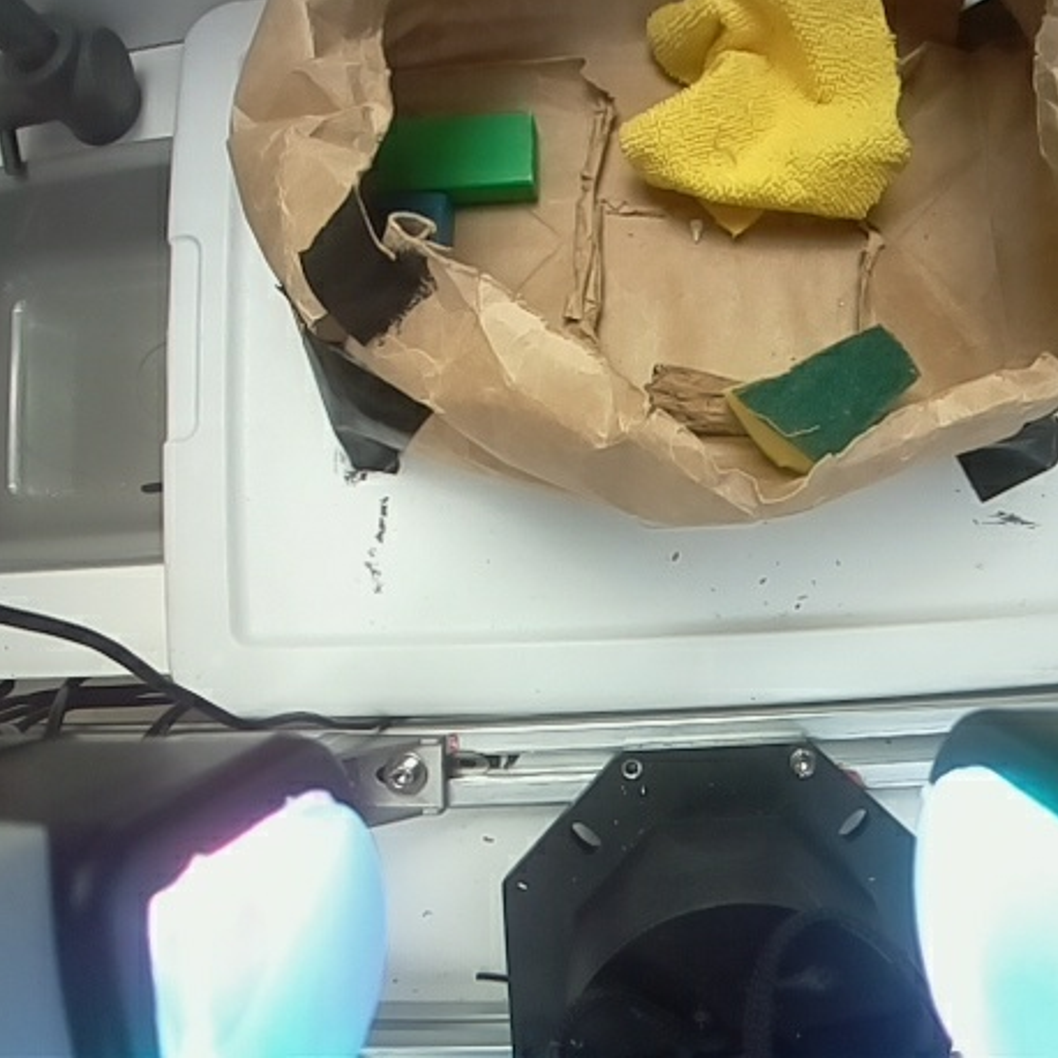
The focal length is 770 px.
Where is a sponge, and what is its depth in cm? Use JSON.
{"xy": [807, 412], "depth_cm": 24.9}
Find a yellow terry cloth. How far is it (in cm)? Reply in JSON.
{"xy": [781, 47], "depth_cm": 26.8}
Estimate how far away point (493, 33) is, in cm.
29.8
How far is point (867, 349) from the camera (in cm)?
25.4
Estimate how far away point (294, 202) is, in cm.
18.1
